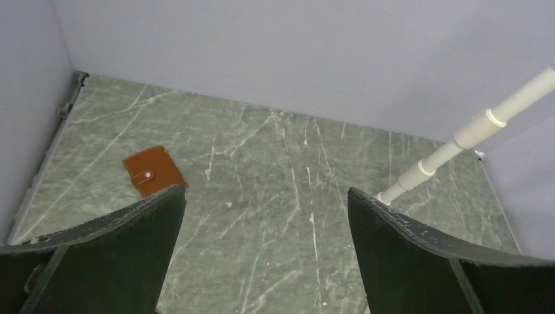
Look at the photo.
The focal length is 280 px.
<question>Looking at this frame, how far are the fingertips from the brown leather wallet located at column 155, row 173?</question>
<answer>About 0.441 metres.</answer>
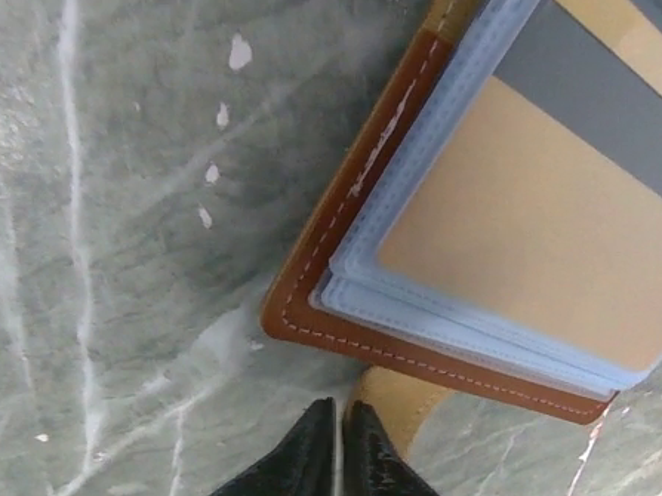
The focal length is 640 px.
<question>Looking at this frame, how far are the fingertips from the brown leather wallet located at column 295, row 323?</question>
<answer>About 0.040 metres.</answer>
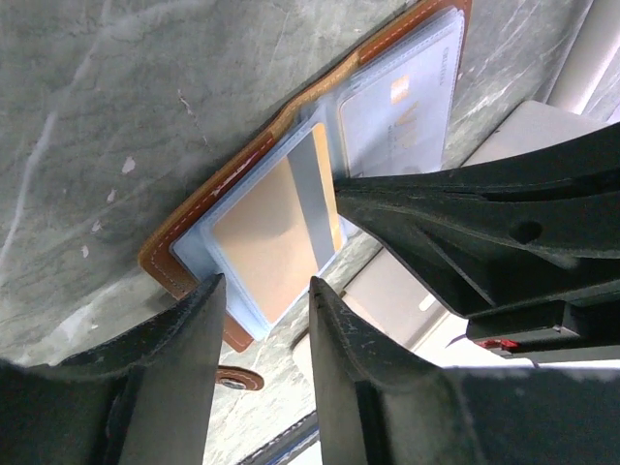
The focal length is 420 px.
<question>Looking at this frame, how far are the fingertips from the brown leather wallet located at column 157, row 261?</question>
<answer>About 0.039 metres.</answer>
